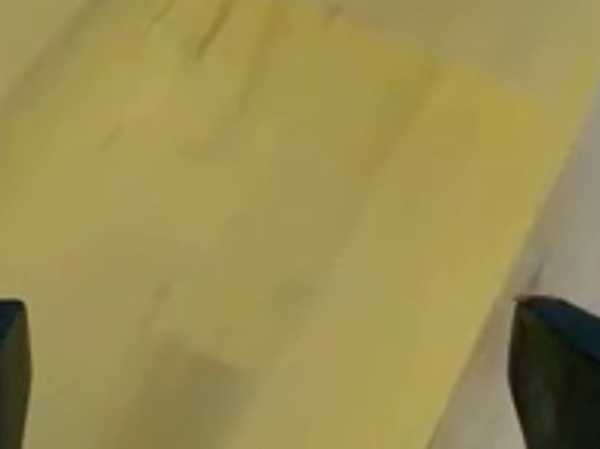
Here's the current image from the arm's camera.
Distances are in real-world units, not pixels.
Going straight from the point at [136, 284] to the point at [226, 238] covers 3 centimeters.
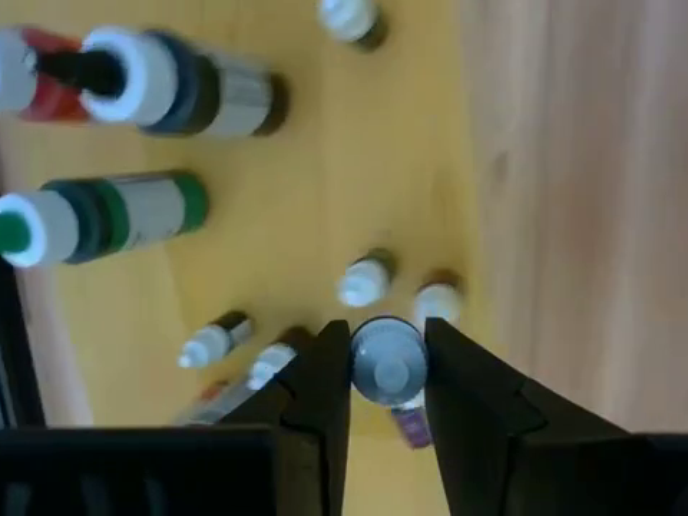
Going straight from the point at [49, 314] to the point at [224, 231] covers 15 centimeters.
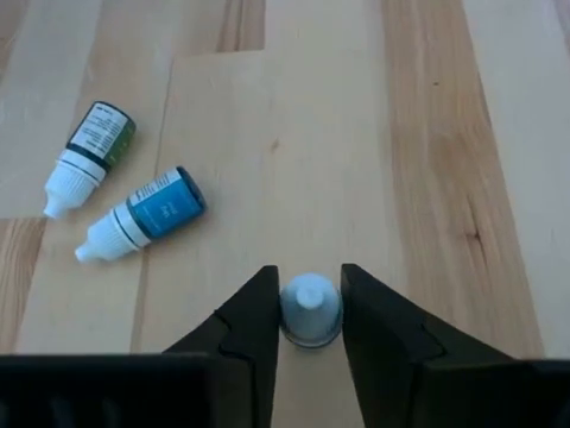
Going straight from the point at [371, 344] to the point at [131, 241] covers 9 centimeters.
